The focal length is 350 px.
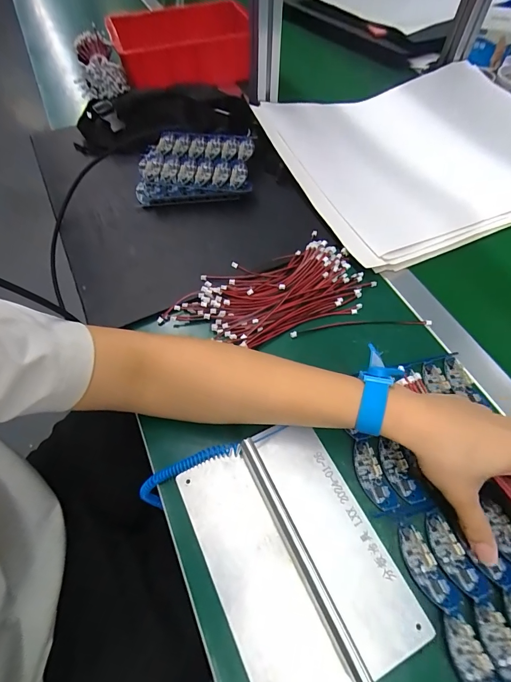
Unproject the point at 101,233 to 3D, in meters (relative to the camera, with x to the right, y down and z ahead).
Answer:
(-0.231, -0.161, 0.526)

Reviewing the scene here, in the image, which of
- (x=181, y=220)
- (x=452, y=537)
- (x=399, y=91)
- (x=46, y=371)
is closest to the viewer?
(x=46, y=371)

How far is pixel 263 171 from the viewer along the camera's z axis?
2.001 feet

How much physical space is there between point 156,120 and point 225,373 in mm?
526

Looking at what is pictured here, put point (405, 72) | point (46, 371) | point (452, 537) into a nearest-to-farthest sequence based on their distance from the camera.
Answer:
point (46, 371) → point (452, 537) → point (405, 72)

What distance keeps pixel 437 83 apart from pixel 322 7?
1.680 feet

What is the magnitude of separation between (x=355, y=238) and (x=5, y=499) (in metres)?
0.487

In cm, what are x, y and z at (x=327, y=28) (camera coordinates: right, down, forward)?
(19.5, -85.0, 95.2)

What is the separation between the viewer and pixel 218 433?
350 mm

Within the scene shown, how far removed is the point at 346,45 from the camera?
3.047 feet

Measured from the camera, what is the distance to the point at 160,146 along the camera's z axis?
1.928 ft

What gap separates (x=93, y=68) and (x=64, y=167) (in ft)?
0.851

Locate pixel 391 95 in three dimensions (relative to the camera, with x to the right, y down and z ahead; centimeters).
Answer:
(27.7, -49.9, 71.4)

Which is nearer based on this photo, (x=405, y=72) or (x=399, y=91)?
(x=399, y=91)

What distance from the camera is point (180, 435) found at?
14.03 inches

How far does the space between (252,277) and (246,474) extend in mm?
240

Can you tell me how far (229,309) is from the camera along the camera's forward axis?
429mm

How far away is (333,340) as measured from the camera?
1.409 feet

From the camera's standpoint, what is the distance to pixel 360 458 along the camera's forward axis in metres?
0.343

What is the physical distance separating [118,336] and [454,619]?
36.0 cm

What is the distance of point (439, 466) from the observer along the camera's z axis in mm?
270

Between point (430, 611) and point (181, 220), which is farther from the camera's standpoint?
point (181, 220)

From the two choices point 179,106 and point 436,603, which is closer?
point 436,603
